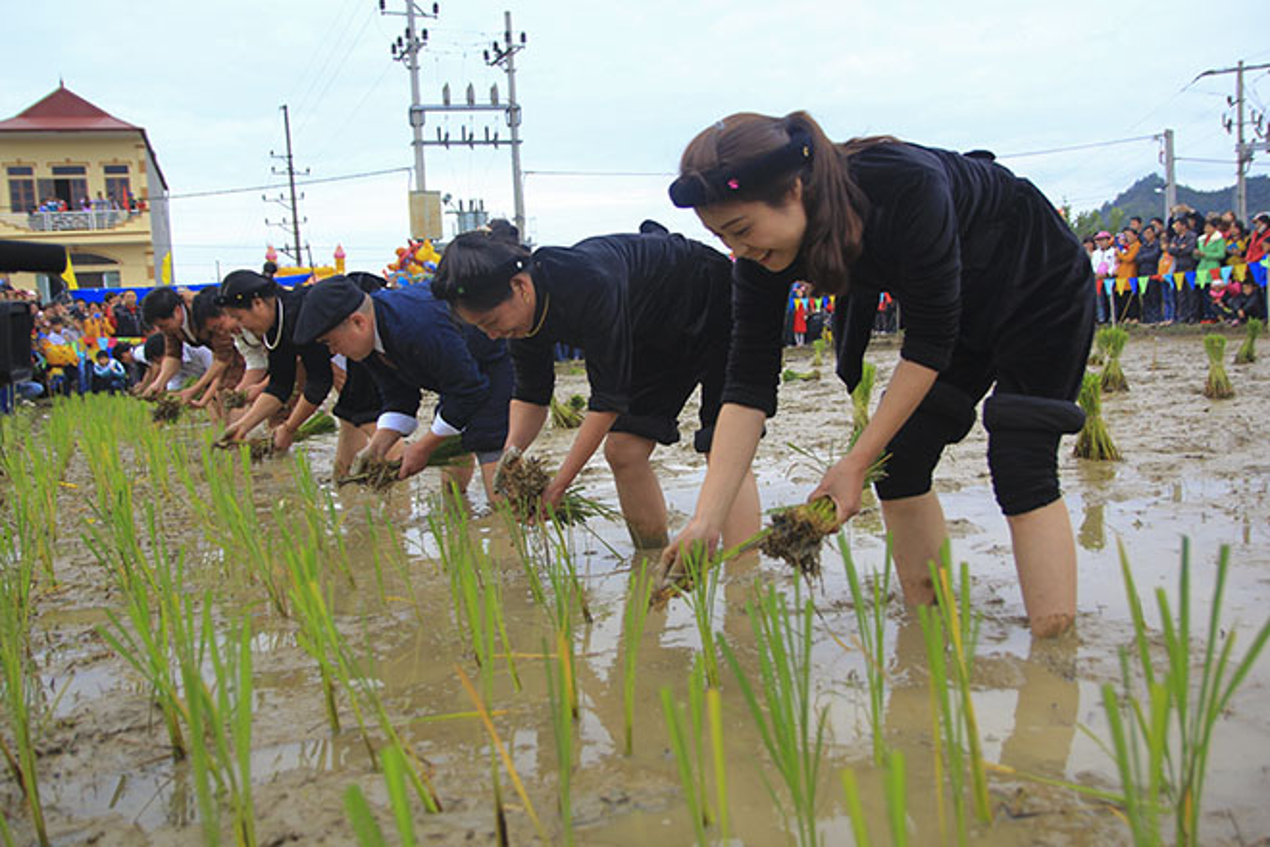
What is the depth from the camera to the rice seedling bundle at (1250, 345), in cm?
765.2
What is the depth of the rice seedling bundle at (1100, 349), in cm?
887.5
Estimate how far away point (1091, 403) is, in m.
4.129
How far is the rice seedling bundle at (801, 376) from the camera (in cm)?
944.1
